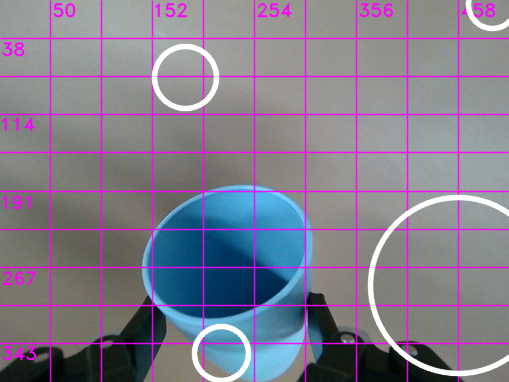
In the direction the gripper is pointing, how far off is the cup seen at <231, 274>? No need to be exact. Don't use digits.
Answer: one inch
